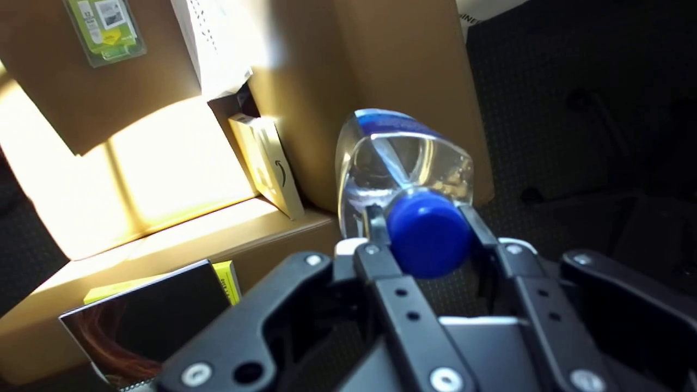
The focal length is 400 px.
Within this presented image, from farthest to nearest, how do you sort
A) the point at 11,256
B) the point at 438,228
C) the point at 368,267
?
the point at 11,256
the point at 438,228
the point at 368,267

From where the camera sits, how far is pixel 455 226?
14.9 centimetres

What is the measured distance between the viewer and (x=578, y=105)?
1296mm

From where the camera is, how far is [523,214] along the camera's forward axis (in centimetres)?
136.9

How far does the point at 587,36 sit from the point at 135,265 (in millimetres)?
1390

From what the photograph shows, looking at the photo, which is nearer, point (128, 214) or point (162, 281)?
point (162, 281)

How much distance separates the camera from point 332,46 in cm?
43.2

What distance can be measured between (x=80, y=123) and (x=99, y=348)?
0.41 metres

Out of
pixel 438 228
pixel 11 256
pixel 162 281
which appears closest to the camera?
pixel 438 228

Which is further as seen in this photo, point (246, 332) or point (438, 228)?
point (438, 228)

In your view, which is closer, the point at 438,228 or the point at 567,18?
the point at 438,228

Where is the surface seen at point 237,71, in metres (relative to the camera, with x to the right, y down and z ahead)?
(-0.158, -0.174, 0.553)

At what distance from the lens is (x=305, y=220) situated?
0.65m

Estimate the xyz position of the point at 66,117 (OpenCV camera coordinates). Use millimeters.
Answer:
(-518, -146, 727)

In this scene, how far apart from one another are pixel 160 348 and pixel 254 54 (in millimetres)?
455

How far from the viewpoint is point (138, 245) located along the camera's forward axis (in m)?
0.81

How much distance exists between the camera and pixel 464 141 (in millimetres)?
474

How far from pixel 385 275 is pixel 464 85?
0.39 meters

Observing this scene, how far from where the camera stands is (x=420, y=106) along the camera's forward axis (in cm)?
45.0

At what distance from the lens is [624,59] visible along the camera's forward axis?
1.28m

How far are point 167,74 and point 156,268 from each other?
35.9 cm

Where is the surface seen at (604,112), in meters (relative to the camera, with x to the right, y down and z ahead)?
(0.785, -0.262, 1.240)

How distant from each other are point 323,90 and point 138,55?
44.8 centimetres
